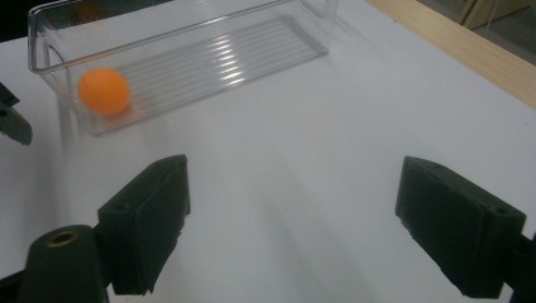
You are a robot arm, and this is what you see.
the small orange ball depth (from camera) (centimeters):
22.5
gripper opening for the small orange ball (centimeters):
4.3
